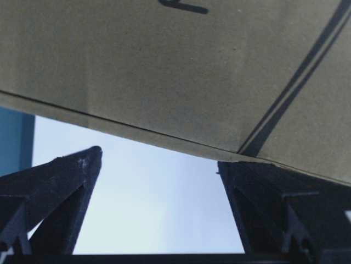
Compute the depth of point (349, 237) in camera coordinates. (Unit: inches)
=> 2.9 in
